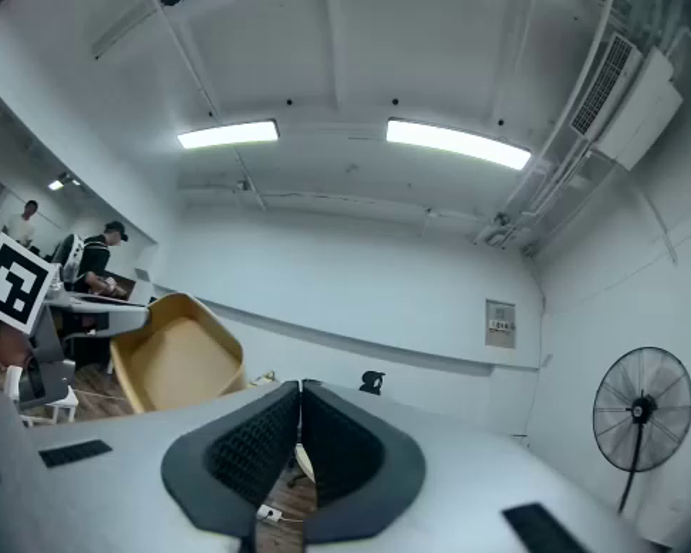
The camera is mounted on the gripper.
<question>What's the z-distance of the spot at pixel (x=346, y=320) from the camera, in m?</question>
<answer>About 2.43 m from the camera.</answer>
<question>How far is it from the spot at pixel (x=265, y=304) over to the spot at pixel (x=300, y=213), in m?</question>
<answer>About 1.42 m apart.</answer>
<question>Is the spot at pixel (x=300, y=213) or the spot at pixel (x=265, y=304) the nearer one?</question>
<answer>The nearer one is the spot at pixel (x=265, y=304).</answer>
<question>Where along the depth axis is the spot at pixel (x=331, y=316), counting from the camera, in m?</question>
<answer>About 2.44 m.</answer>
